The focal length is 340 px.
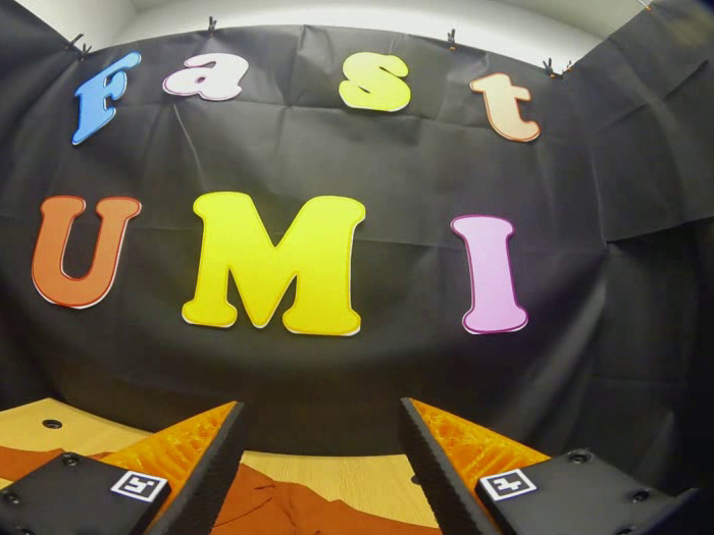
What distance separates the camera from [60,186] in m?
0.56

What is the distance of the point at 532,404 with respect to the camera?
0.68 m

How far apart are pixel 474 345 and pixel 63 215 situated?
103.2 cm

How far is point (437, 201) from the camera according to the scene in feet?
2.37

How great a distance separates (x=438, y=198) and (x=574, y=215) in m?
0.43

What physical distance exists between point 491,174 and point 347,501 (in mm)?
890

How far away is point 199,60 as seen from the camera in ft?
2.23

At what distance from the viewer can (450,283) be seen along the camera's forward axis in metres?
0.68

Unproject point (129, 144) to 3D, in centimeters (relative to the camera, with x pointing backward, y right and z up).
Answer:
(-60.6, -55.0, 34.4)

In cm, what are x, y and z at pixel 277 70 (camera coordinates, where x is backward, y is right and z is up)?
(-74.1, -20.5, 62.2)

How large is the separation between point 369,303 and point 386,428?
330 mm

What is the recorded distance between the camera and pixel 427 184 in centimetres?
73.0

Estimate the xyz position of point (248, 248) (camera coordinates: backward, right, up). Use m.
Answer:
(-0.623, -0.214, 0.043)

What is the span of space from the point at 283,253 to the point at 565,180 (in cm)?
81.6

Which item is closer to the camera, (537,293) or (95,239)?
(95,239)

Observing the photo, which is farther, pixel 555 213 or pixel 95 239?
pixel 555 213

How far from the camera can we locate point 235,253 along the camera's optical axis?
61.8cm

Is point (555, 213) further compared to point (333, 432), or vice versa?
point (555, 213)

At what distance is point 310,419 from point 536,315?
0.58 metres

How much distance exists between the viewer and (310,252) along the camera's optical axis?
2.096ft

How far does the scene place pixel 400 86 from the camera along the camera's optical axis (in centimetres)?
80.7
